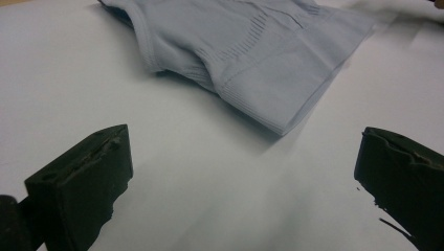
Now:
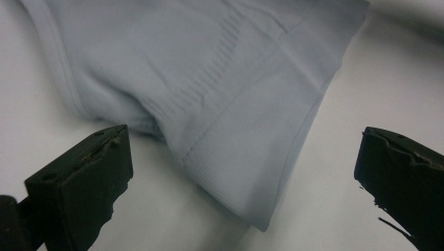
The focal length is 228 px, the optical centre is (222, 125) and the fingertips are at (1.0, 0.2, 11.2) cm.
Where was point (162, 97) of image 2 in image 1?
[209, 51]
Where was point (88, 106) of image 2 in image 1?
[158, 57]
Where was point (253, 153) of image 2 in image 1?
[274, 94]
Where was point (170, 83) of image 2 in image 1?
[214, 47]
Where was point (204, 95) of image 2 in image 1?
[238, 56]
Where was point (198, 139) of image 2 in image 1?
[234, 75]
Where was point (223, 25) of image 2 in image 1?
[253, 20]
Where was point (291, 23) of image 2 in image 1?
[306, 22]
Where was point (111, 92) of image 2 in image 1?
[175, 48]
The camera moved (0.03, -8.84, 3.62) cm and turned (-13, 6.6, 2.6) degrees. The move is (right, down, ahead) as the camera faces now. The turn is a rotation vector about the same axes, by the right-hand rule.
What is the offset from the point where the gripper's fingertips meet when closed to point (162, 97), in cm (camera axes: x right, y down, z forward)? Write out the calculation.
Same point in image 1: (209, 51)
Lens distortion: small
Corrected for the turn = (209, 51) rotated by (13, -6.6, -2.6) degrees = (174, -12)
Parallax in y = -12 - 97 = -109 px
Pixels from centre = -12 - 125 = -137 px
Depth = (focal length × move down - pixels from centre × move ahead) / parallax = (228 × (-8.84) - (-137) × 3.62) / (-109) = (-2015.52 - (-495.94)) / (-109) = -1519.58 / (-109) = 13.9 cm
Right of the camera = (x - centre x) × depth / focal length = (162 - 222) × 13.9 / 228 = -3.7 cm
Down from the camera = (y - centre y) × depth / focal length = (97 - 125) × 13.9 / 228 = -1.7 cm
Offset = (right, down, depth) - fingertips = (-3.7, -1.7, 13.9) - (1.0, 0.2, 11.2) = (-4.7, -1.9, 2.7) cm
If I closed now, would that point be between the fingertips? no
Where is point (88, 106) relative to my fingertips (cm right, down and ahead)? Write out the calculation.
Same point in image 1: (158, 57)
Lens distortion: small
Corrected for the turn = (158, 57) rotated by (13, -6.6, -2.6) degrees = (115, -5)
Parallax in y = -5 - 106 = -111 px
Pixels from centre = -5 - 125 = -130 px
Depth = (focal length × move down - pixels from centre × move ahead) / parallax = (228 × (-8.84) - (-130) × 3.62) / (-111) = (-2015.52 - (-470.6)) / (-111) = -1544.92 / (-111) = 13.9 cm
Right of the camera = (x - centre x) × depth / focal length = (88 - 222) × 13.9 / 228 = -8.2 cm
Down from the camera = (y - centre y) × depth / focal length = (106 - 125) × 13.9 / 228 = -1.2 cm
Offset = (right, down, depth) - fingertips = (-8.2, -1.2, 13.9) - (1.0, 0.2, 11.2) = (-9.2, -1.4, 2.7) cm
If I closed now, would that point be between the fingertips? no
